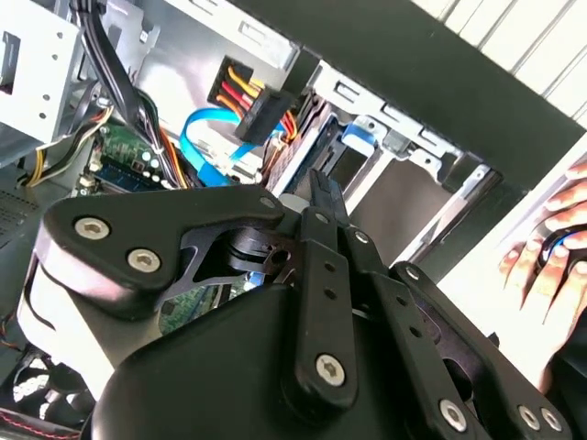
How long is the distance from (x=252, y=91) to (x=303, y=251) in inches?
4.37

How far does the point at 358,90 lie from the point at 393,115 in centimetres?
2.0

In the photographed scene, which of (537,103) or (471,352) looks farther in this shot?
(537,103)

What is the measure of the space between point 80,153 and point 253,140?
27.0 cm

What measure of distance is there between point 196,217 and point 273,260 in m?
0.033

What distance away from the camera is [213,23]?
14.8cm

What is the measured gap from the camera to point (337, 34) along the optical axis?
0.146 meters

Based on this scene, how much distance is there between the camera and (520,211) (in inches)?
15.00

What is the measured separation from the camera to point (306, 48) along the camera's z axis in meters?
0.149

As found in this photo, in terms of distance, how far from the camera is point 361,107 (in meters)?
0.165

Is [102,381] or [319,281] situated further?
[319,281]

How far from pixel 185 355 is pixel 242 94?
0.145 m

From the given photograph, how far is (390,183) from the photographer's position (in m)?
0.315

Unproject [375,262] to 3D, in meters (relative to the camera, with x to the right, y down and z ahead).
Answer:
(0.027, 0.015, 0.120)

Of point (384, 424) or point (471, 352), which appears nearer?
point (384, 424)

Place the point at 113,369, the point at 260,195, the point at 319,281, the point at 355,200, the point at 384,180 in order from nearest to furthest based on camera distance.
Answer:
the point at 113,369
the point at 319,281
the point at 260,195
the point at 355,200
the point at 384,180

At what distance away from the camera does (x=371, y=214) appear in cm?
32.2

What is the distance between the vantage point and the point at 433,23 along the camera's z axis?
0.469 feet

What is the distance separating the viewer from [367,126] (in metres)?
0.179

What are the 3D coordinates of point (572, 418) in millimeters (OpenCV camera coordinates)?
(386, 278, 496)

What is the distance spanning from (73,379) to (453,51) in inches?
16.28

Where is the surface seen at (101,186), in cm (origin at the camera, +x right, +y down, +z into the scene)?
(-18.4, -3.0, 34.8)

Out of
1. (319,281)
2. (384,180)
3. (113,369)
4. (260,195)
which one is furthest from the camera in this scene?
(384,180)
